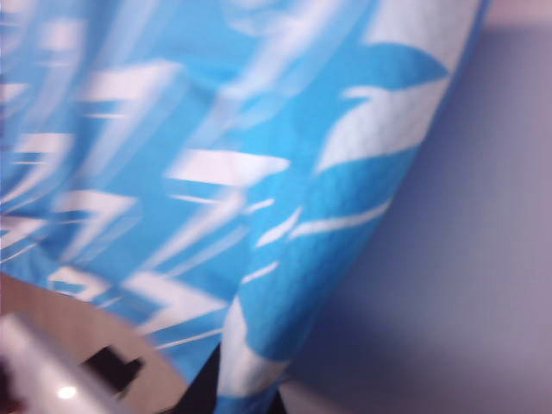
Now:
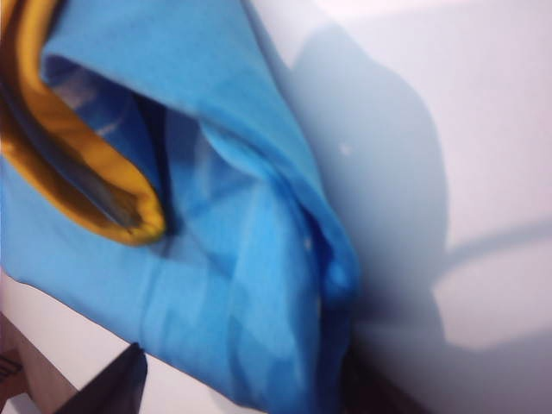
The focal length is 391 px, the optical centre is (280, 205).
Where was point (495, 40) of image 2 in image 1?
out of view
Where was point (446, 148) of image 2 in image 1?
out of view
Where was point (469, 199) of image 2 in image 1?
out of view
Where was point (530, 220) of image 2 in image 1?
out of view
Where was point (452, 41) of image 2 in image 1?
out of view
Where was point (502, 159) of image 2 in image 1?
out of view
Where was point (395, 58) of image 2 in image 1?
out of view
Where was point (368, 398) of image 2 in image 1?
on the gripper
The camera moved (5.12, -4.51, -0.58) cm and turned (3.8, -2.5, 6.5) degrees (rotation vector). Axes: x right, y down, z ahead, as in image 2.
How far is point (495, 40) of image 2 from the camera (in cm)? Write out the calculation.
Match in image 1: out of view, so can't triangulate
Estimated depth ~ 7.6 cm
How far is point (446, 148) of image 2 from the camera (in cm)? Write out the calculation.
Match in image 1: out of view, so can't triangulate
Estimated depth ~ 8.4 cm
